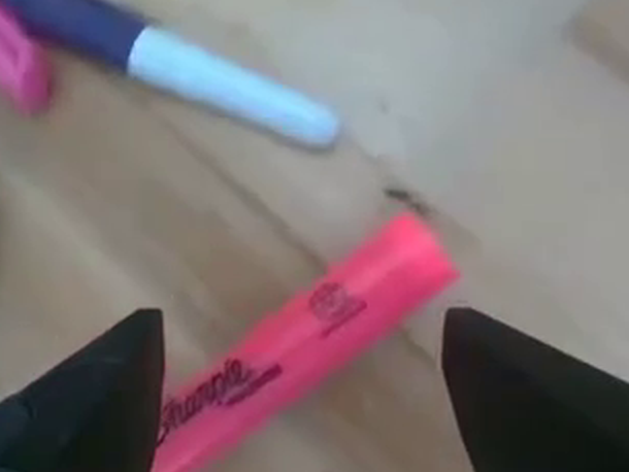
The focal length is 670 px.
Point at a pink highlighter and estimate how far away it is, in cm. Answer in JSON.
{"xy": [287, 355], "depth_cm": 14.2}
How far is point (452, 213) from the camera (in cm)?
15.5
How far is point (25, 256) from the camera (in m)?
0.168
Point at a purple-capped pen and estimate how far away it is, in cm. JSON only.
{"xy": [166, 52], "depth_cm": 15.5}
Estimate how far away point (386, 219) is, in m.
0.157
